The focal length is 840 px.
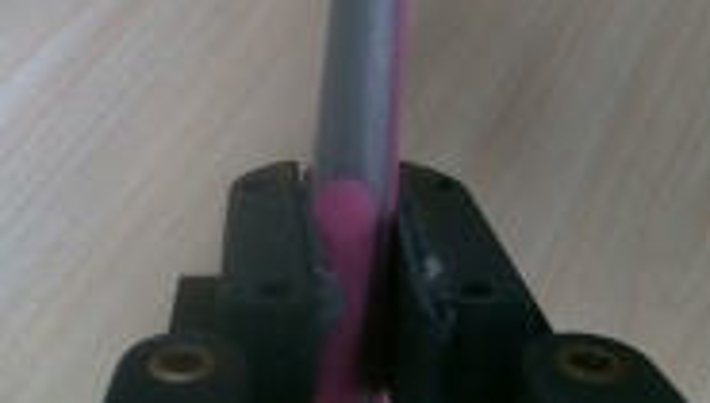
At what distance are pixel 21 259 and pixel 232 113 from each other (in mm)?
58

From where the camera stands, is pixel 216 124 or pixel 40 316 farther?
pixel 216 124

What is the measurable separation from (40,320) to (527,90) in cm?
14.0

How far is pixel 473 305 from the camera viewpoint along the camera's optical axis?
7.4 cm

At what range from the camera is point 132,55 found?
0.183 metres

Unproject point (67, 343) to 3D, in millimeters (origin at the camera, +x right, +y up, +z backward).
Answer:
(-56, -28, -158)

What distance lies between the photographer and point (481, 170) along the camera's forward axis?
0.215m

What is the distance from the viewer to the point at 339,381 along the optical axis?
87mm

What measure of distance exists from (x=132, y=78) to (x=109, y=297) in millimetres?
50

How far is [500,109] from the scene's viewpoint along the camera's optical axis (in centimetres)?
22.4

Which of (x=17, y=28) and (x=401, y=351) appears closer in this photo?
(x=401, y=351)

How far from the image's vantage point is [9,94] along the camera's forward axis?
16.8cm

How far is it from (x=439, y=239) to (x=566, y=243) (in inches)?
5.69

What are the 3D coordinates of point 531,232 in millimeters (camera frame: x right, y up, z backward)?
(43, -8, -216)

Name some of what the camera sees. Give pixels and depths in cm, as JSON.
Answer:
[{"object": "handle", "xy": [351, 297], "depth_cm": 8.6}]

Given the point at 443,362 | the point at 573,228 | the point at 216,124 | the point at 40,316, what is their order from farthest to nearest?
the point at 573,228 → the point at 216,124 → the point at 40,316 → the point at 443,362

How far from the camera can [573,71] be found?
24.0 centimetres

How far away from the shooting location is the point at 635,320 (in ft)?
0.726
